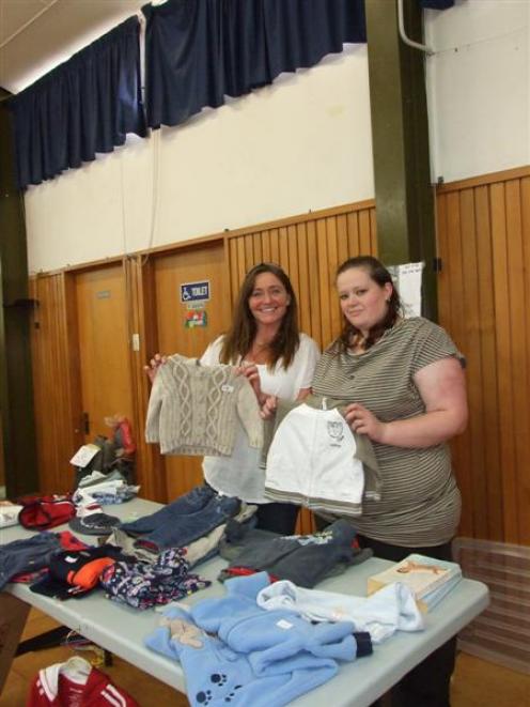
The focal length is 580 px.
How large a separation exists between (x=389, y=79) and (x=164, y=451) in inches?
79.8

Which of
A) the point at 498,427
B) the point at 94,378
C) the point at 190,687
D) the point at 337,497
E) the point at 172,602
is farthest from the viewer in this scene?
the point at 94,378

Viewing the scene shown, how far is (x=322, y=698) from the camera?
1.10 m

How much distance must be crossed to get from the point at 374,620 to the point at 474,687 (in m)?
1.58

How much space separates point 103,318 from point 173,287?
995mm

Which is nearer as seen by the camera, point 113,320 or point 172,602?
point 172,602

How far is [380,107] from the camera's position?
2805 mm

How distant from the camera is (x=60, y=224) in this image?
5344 millimetres

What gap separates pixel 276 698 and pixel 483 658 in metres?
2.07

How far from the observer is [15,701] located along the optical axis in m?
2.47

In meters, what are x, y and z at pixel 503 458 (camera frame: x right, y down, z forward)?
(1.14, 0.50, 2.74)

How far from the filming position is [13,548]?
197 centimetres

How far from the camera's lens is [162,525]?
1979mm

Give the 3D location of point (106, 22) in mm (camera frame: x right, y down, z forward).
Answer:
(-1223, -2545, 4438)

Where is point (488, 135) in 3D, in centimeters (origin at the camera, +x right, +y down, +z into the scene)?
(105, -103, 271)

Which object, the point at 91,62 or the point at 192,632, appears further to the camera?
the point at 91,62

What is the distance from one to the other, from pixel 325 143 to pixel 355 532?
2.36 metres

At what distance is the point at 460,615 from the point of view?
1405mm

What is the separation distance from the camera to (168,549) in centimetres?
181

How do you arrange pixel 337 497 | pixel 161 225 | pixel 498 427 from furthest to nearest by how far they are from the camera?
1. pixel 161 225
2. pixel 498 427
3. pixel 337 497

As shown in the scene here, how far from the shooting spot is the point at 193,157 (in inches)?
161

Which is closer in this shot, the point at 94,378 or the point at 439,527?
the point at 439,527

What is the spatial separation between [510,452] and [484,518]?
0.36 metres
